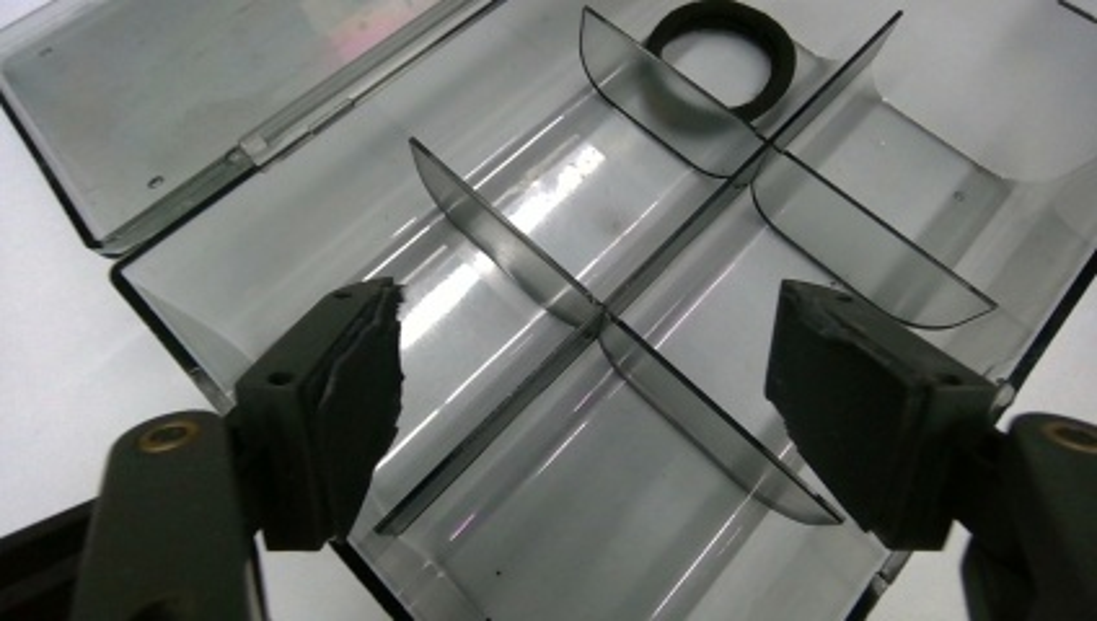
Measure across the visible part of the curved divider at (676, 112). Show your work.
Real size ≈ 5.6 cm
Opposite edges: (580, 42), (745, 162)
Size in the image = √((745 − 580)² + (162 − 42)²) = 204 px
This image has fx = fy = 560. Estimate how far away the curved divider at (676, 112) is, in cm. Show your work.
Distance = focal length × real size / size in the image = 560 × 5.6 / 204 = 15.4 cm
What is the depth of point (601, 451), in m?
0.128
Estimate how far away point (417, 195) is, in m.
0.150
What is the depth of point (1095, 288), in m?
0.147
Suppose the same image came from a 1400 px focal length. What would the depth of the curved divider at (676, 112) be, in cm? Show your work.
Distance = focal length × real size / size in the image = 1400 × 5.6 / 204 = 38.4 cm
